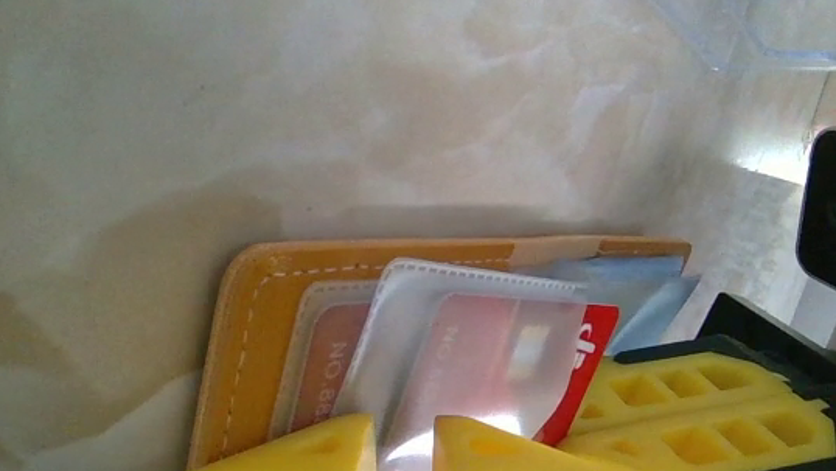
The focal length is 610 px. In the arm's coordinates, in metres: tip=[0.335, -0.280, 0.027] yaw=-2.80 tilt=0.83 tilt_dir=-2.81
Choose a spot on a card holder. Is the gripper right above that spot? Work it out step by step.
Card holder: pixel (244, 342)
Spot straight below the gripper: (389, 437)
Offset right in the picture ≈ -0.019 m
Offset up in the picture ≈ 0.026 m
Picture right, in the arm's axes = (cos(yaw), sin(yaw)) = (cos(-2.80), sin(-2.80)) = (-0.942, -0.335)
Picture up, in the arm's axes = (-sin(yaw), cos(yaw)) = (0.335, -0.942)
Move = offset right · picture right + offset up · picture up = -0.019 · (-0.942, -0.335) + 0.026 · (0.335, -0.942) = (0.027, -0.018) m
Target = tip + move = (0.335, -0.280) + (0.027, -0.018) = (0.362, -0.298) m
Distance to move = √(0.027² + (-0.018)²) = 0.032 m
Lined up (within 0.02 m)? 0.032 ≥ 0.02, so no
